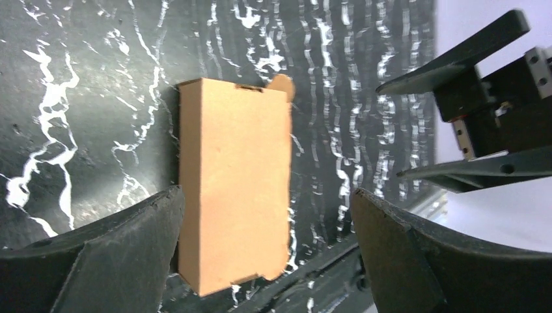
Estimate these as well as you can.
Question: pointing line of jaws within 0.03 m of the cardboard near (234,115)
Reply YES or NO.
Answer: NO

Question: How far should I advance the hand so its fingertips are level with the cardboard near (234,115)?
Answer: 10.2 cm

